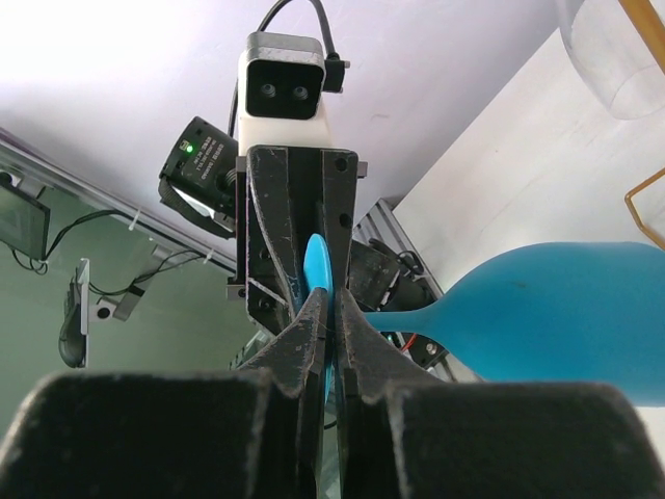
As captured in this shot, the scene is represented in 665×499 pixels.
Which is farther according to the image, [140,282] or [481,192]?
[140,282]

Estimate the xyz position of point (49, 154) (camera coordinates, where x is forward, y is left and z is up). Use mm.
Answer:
(686, 490, 162)

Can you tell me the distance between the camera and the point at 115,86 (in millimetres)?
649

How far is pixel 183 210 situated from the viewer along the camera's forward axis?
1.125 ft

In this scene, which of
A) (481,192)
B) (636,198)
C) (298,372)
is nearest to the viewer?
(298,372)

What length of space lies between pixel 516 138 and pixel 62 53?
0.699 metres

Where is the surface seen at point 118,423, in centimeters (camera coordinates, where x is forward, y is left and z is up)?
(3.1, 1.7, -1.4)

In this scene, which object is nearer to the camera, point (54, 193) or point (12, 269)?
point (54, 193)

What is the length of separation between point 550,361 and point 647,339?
0.038 m

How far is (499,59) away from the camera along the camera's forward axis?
2.389 feet

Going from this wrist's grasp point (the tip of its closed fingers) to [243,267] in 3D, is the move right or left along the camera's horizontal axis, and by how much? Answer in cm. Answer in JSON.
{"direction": "left", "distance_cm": 5.5}

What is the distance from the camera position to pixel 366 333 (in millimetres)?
99

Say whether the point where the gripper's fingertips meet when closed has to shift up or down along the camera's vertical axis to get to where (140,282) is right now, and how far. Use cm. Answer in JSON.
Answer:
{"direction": "down", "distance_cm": 4.9}

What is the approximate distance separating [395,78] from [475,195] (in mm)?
269

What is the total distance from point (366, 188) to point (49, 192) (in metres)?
0.578

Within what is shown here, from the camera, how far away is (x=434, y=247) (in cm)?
62.8

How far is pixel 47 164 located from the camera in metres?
0.679

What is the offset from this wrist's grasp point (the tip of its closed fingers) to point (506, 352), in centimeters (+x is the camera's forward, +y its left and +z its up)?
(2.7, -7.6, -2.8)

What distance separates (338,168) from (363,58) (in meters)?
0.544

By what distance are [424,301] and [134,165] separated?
21.77 inches

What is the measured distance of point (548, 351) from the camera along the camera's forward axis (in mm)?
170

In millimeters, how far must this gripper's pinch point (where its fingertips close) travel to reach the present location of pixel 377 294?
339

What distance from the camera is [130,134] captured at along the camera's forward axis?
0.690 meters

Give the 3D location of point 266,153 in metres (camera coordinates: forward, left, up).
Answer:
(0.220, 0.038, 0.052)

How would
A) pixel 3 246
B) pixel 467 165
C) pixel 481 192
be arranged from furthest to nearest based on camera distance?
pixel 3 246, pixel 467 165, pixel 481 192

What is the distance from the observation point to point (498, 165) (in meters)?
0.605

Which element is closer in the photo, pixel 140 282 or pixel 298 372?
pixel 298 372
